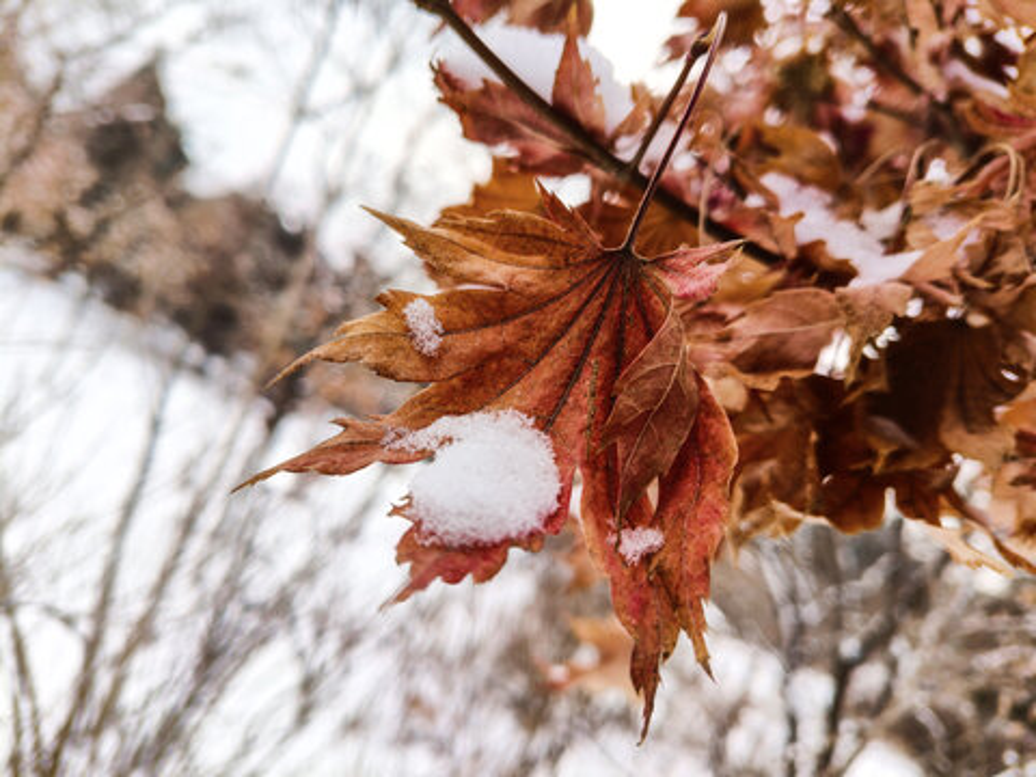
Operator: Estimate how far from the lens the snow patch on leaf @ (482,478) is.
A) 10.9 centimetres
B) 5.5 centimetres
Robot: A
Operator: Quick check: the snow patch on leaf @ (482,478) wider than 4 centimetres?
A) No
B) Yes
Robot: A
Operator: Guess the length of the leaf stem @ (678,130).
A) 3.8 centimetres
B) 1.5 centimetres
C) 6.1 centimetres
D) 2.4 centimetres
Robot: A
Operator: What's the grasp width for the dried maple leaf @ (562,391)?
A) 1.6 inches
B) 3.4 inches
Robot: B
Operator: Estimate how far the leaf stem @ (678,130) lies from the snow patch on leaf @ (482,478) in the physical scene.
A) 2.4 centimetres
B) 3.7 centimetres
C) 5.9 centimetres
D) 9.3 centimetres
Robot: C
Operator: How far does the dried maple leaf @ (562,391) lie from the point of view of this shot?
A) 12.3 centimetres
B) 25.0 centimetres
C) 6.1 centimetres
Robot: A
